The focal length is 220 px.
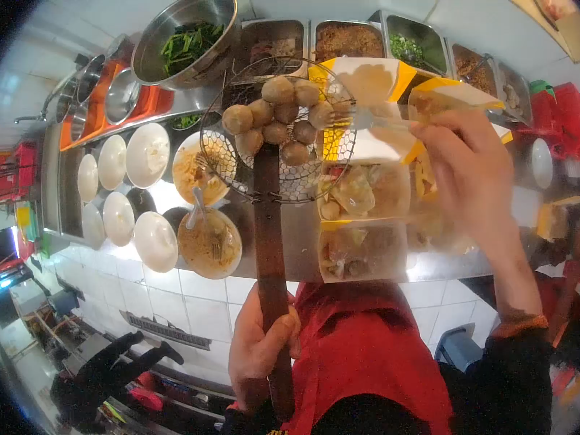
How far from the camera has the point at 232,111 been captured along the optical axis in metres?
0.21

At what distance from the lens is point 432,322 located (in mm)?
1370

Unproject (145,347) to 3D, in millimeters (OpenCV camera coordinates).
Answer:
(-1427, 1232, 1551)

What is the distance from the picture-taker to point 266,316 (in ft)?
0.76

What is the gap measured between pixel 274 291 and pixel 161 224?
0.44m

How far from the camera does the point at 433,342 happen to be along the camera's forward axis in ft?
4.50

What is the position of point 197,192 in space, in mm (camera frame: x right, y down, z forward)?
(-196, -53, 445)

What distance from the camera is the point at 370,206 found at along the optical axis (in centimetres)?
42.2

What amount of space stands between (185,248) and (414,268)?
0.53 m

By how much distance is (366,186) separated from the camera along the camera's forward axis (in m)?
0.42

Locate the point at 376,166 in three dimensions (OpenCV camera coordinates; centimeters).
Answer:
(17.1, -10.2, 41.5)

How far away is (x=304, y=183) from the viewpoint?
11.73 inches

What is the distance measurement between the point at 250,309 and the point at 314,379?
161 millimetres

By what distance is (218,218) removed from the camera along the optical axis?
473mm

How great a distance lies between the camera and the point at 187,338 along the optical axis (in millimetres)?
1636
